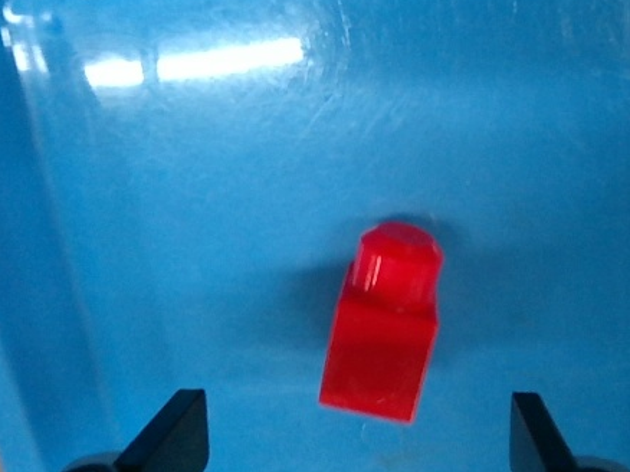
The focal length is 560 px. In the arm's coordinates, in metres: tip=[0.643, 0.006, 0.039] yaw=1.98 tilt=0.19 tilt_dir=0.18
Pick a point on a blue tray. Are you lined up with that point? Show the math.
Blue tray: at (207, 71)
Where the gripper would land: (360, 410)
Error right in the image ≈ -0.046 m
Error up in the image ≈ 0.103 m
Image right, in the arm's axes = (cos(yaw), sin(yaw)) = (cos(1.98), sin(1.98)) = (-0.398, 0.917)
Image up, in the arm's axes = (-sin(yaw), cos(yaw)) = (-0.917, -0.398)
Move = error right * image right + error up * image up = -0.046 * (-0.398, 0.917) + 0.103 * (-0.917, -0.398) = (-0.076, -0.083) m
Goal = tip + move = (0.643, 0.006) + (-0.076, -0.083) = (0.567, -0.077) m
Length of the move = sqrt((-0.076)^2 + (-0.083)^2) = 0.113 m
Lined up (within 0.02 m)? 0.113 >= 0.02, so no
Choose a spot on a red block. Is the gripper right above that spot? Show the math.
Red block: at (383, 334)
Where the gripper would land: (360, 410)
Error right in the image ≈ 0.007 m
Error up in the image ≈ 0.026 m
Image right, in the arm's axes = (cos(yaw), sin(yaw)) = (cos(1.98), sin(1.98)) = (-0.398, 0.917)
Image up, in the arm's axes = (-sin(yaw), cos(yaw)) = (-0.917, -0.398)
Move = error right * image right + error up * image up = 0.007 * (-0.398, 0.917) + 0.026 * (-0.917, -0.398) = (-0.027, -0.004) m
Goal = tip + move = (0.643, 0.006) + (-0.027, -0.004) = (0.616, 0.002) m
Length of the move = sqrt((-0.027)^2 + (-0.004)^2) = 0.027 m
Lined up (within 0.02 m)? 0.027 >= 0.02, so no
